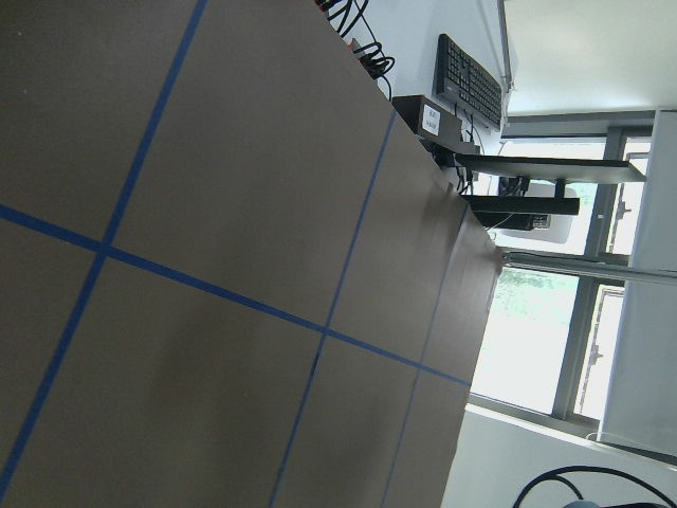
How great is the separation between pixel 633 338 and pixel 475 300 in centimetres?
151.2

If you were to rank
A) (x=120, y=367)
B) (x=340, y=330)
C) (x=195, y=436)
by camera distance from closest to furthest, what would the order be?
1. (x=120, y=367)
2. (x=195, y=436)
3. (x=340, y=330)

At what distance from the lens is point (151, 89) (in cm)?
47.4

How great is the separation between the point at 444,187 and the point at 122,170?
0.739 meters

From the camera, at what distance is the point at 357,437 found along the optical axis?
2.941ft

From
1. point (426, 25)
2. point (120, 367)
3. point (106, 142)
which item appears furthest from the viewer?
point (426, 25)

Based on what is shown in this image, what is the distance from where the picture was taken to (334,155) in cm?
72.4

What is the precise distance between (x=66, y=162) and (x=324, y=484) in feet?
2.139

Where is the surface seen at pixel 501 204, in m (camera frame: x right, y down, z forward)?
(0.400, -0.125, 1.203)

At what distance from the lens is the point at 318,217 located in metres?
0.713

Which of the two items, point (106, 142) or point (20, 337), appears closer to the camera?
point (20, 337)

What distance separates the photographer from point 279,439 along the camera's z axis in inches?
27.88

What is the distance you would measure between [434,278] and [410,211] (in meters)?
0.203

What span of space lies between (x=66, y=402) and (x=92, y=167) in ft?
0.702

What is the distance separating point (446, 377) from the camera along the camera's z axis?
1.221 meters

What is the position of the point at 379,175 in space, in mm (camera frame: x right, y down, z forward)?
(69, -137, 833)

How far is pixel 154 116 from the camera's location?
1.578ft

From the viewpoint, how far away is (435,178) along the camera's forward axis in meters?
1.011

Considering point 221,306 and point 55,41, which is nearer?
point 55,41

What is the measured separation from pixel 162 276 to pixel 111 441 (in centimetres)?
17.1

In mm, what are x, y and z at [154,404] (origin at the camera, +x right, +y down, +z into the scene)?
(-196, 159, 524)

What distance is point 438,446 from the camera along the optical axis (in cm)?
123.7

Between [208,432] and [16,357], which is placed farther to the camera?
[208,432]
